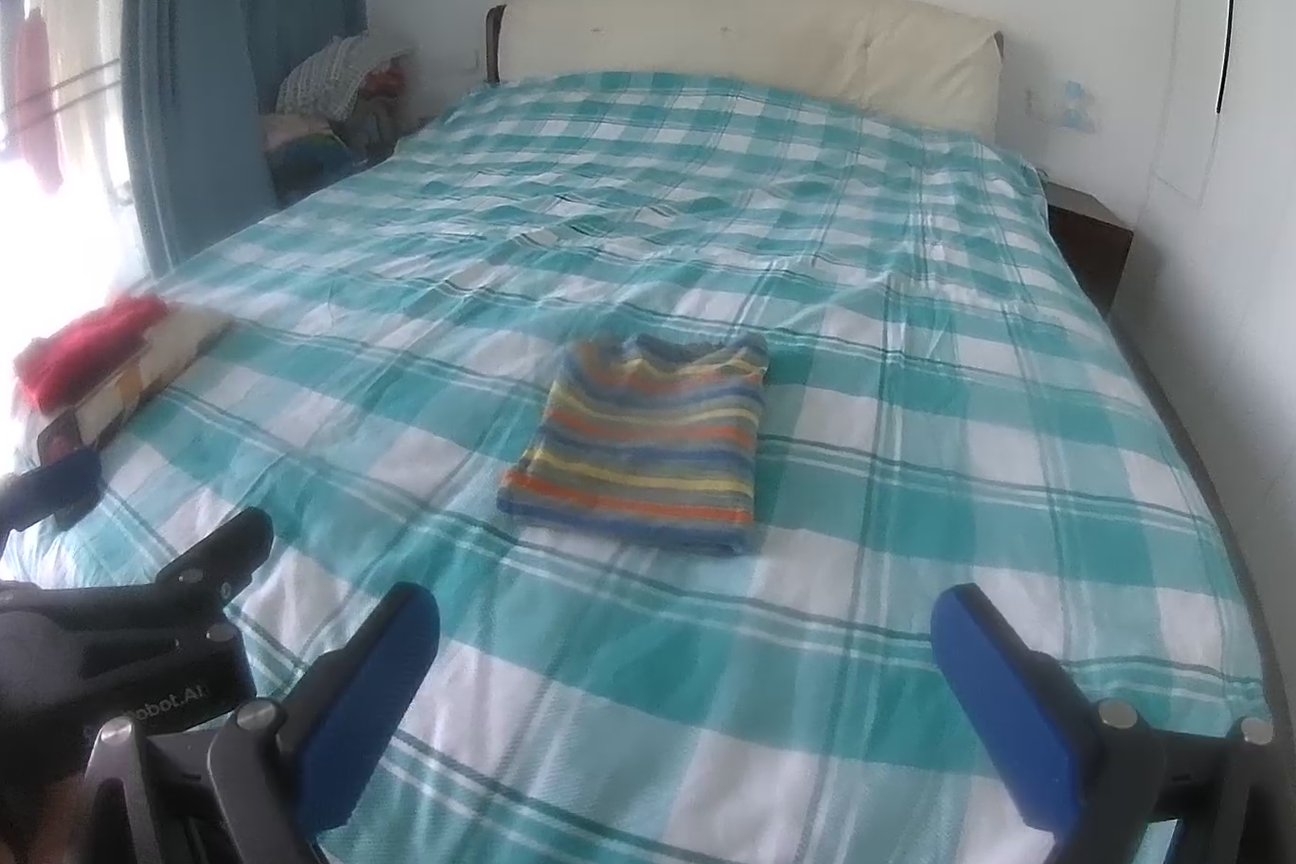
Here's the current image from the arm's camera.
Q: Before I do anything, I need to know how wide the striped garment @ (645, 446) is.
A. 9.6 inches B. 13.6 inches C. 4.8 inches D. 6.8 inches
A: D
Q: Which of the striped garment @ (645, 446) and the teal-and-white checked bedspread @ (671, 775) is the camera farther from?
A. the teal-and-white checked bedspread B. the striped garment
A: B
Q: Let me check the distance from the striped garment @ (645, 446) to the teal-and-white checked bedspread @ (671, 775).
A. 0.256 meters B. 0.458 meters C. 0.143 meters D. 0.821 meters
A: A
